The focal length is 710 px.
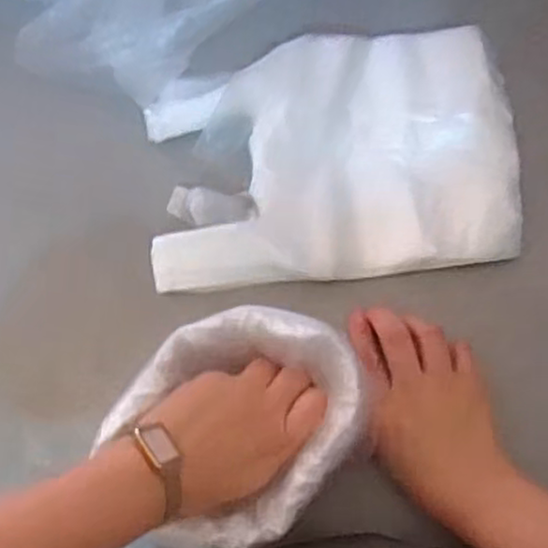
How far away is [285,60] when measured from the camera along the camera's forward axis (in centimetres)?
52.3

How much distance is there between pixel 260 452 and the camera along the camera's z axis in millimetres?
426

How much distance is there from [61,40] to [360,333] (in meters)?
0.31

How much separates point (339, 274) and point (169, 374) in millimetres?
146

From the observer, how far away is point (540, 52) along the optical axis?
1.807 feet

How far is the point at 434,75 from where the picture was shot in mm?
530

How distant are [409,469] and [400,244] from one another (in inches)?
6.18

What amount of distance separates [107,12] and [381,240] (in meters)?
0.24

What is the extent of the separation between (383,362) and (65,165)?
292 millimetres

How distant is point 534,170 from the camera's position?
1.723 ft

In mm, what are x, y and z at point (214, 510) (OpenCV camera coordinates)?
(-36, 143, 418)

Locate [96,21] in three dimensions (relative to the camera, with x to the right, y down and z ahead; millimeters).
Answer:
(-122, -171, 506)

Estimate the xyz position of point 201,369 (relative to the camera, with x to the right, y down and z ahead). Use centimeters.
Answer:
(-4.5, 6.1, 44.4)

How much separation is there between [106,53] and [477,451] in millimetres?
367

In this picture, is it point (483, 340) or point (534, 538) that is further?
point (483, 340)

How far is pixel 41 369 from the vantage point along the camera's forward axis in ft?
1.76

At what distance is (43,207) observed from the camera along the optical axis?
0.56 m

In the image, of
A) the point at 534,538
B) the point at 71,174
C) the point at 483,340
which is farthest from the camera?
the point at 71,174

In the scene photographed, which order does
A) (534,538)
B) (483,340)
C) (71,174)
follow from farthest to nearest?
1. (71,174)
2. (483,340)
3. (534,538)

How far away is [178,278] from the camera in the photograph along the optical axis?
520 millimetres

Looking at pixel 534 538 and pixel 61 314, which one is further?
pixel 61 314

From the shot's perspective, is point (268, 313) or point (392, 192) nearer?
point (268, 313)

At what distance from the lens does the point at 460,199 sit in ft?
1.67
